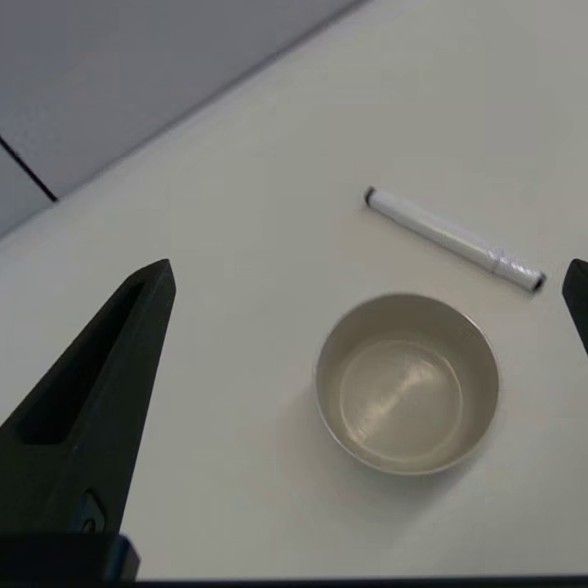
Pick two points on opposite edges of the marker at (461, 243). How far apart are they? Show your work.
Physical span ≈ 15.5 cm
Edges: (366, 193), (542, 286)
Span in pixels = √((542 - 366)² + (286 - 193)²) = 199 px
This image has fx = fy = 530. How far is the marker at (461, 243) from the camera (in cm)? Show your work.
Depth = focal length · physical span / span in pixels = 530 · 15.5 / 199 = 41.3 cm
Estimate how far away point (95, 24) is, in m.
0.37
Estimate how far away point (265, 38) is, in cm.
48.8
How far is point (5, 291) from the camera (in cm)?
42.7
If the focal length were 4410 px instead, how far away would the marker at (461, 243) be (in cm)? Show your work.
Depth = focal length · physical span / span in pixels = 4410 · 15.5 / 199 = 343.5 cm
